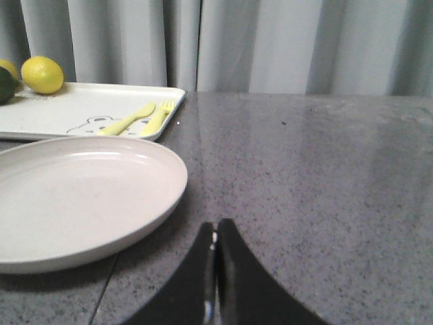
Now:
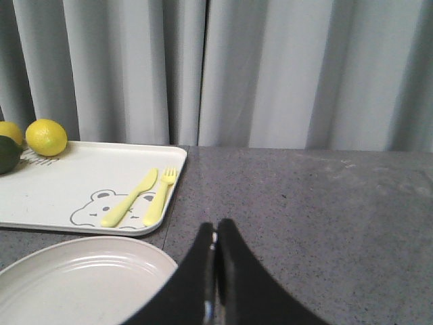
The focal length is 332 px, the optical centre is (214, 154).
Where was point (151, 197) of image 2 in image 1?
[148, 121]
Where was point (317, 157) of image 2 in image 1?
[317, 99]
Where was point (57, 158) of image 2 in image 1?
[53, 96]
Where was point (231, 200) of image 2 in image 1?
[230, 125]
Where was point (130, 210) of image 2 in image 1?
[127, 129]
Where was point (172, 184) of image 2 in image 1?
[170, 113]
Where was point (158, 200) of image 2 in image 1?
[156, 121]
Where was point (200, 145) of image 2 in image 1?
[199, 90]
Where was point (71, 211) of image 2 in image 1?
[67, 129]
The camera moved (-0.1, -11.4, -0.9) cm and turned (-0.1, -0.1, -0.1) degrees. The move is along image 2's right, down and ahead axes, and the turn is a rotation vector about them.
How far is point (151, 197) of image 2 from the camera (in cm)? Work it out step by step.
In image 1: (148, 121)
Lens distortion: small
Without the rotation = (148, 121) rotated by (0.1, 0.1, 0.1) degrees = (149, 120)
Parallax in y = 120 - 197 = -77 px
Pixels from centre = 120 - 154 = -34 px
Depth = (focal length * move down - pixels from centre * move ahead) / parallax = (332 * (-11.4) - (-34) * (-0.9)) / (-77) = (-3784.8 - 30.6) / (-77) = -3815.4 / (-77) = 49.6 cm
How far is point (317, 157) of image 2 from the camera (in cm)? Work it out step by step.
In image 1: (317, 99)
Lens distortion: small
Without the rotation = (317, 99) rotated by (0.1, 0.1, 0.1) degrees = (318, 99)
Parallax in y = 99 - 157 = -58 px
Pixels from centre = 99 - 154 = -55 px
Depth = (focal length * move down - pixels from centre * move ahead) / parallax = (332 * (-11.4) - (-55) * (-0.9)) / (-58) = (-3784.8 - 49.5) / (-58) = -3834.3 / (-58) = 66.1 cm
